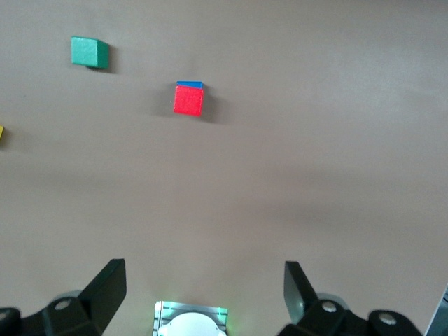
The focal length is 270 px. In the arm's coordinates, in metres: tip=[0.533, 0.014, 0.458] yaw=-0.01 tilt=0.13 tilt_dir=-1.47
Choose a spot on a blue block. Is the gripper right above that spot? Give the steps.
Blue block: pixel (189, 85)
Spot straight below the gripper: (215, 145)
Error right in the picture ~ -0.048 m
Error up in the picture ~ 0.129 m
Picture right, in the arm's axes = (cos(yaw), sin(yaw)) = (cos(-0.01), sin(-0.01)) = (1.000, -0.010)
Picture up, in the arm's axes = (-sin(yaw), cos(yaw)) = (0.010, 1.000)
Move = error right * picture right + error up * picture up = -0.048 * (1.000, -0.010) + 0.129 * (0.010, 1.000) = (-0.047, 0.129) m
Target = tip + move = (0.533, 0.014) + (-0.047, 0.129) = (0.486, 0.143) m
Length of the move = sqrt((-0.047)**2 + 0.129**2) = 0.137 m
Lined up (within 0.02 m)? 0.137 >= 0.02, so no
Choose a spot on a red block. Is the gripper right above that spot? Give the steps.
Red block: pixel (189, 100)
Spot straight below the gripper: (215, 145)
Error right in the picture ~ -0.047 m
Error up in the picture ~ 0.100 m
Picture right, in the arm's axes = (cos(yaw), sin(yaw)) = (cos(-0.01), sin(-0.01)) = (1.000, -0.010)
Picture up, in the arm's axes = (-sin(yaw), cos(yaw)) = (0.010, 1.000)
Move = error right * picture right + error up * picture up = -0.047 * (1.000, -0.010) + 0.100 * (0.010, 1.000) = (-0.046, 0.100) m
Target = tip + move = (0.533, 0.014) + (-0.046, 0.100) = (0.487, 0.114) m
Length of the move = sqrt((-0.046)**2 + 0.100**2) = 0.110 m
Lined up (within 0.02 m)? 0.110 >= 0.02, so no
